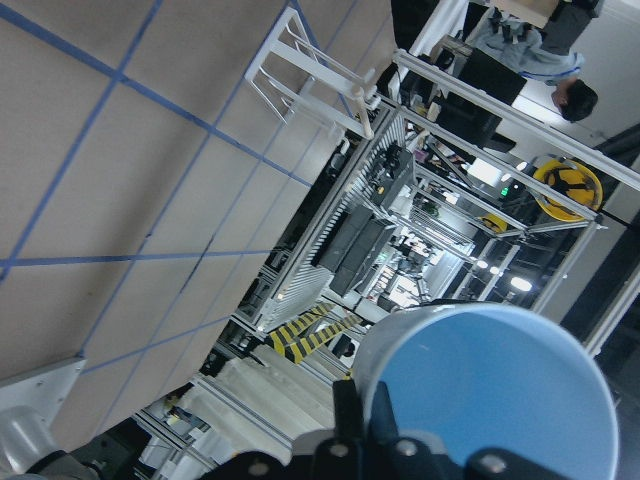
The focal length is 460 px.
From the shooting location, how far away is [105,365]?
918 mm

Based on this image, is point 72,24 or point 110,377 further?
point 110,377

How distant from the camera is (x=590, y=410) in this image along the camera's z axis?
0.170 m

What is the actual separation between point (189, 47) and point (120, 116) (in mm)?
139

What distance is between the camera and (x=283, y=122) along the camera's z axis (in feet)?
3.306

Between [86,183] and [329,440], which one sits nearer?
[329,440]

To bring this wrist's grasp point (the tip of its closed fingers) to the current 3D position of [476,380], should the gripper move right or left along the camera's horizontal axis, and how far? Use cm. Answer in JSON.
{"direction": "right", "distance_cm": 5.7}

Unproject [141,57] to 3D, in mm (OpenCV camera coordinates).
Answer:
(-228, -232, 582)

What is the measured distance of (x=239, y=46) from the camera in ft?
2.442

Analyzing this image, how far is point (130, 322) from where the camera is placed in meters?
0.920

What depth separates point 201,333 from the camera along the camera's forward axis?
1237mm

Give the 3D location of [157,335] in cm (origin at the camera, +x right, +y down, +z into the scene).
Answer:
(-37.0, 21.0, 104.0)

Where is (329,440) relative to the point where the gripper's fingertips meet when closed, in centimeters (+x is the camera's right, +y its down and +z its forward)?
(-1.1, -0.7, -4.3)

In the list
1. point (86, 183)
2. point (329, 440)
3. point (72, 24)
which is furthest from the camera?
point (86, 183)

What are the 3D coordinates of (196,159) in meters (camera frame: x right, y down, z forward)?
(-0.222, -0.145, 0.816)

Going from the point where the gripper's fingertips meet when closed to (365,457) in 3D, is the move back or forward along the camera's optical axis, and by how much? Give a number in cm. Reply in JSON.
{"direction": "back", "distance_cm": 3.4}

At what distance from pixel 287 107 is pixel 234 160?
0.192 metres

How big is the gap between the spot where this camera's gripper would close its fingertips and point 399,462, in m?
0.053

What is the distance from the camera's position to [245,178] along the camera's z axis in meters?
1.013

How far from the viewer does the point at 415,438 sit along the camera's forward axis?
0.118 metres

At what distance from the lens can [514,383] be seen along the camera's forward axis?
0.638 ft

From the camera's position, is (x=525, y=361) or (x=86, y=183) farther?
(x=86, y=183)

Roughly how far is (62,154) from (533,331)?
0.574 metres

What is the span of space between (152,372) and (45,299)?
18.90 inches

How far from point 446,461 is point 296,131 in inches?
41.01

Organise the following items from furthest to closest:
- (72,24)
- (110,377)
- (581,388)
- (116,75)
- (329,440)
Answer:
(110,377) > (116,75) > (72,24) > (581,388) > (329,440)

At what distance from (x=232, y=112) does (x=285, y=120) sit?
0.208 m
